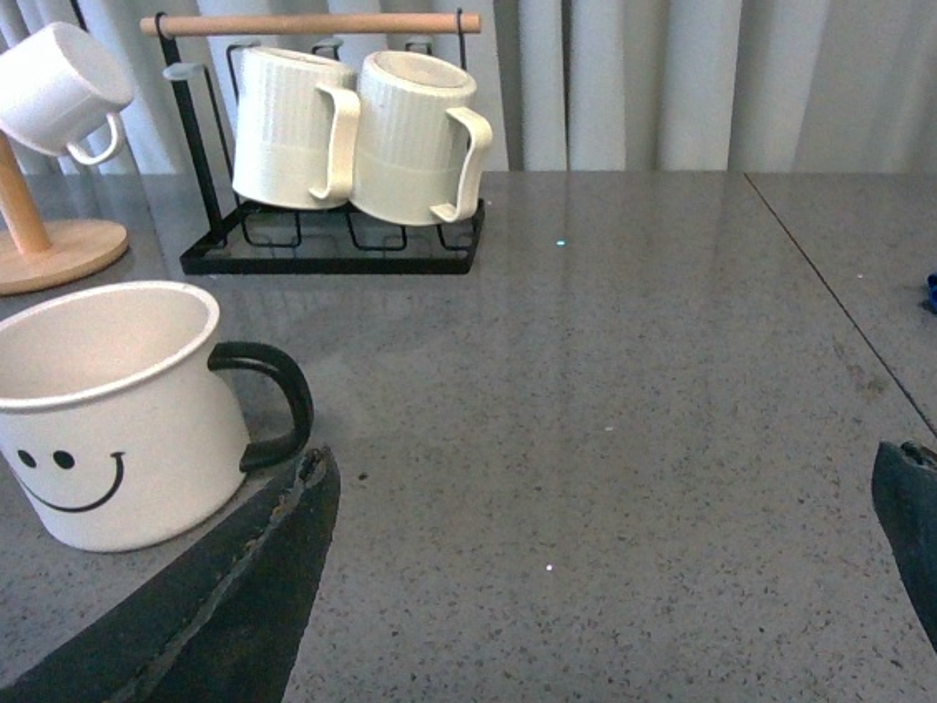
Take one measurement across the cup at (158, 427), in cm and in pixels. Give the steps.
Real size ≈ 11.7 cm
Edge pixels: (90, 289), (203, 517)
Size in pixels = √((203 − 90)² + (517 − 289)²) = 254 px
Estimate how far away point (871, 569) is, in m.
0.27
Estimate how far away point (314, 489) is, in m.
0.09
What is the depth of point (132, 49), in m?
0.67
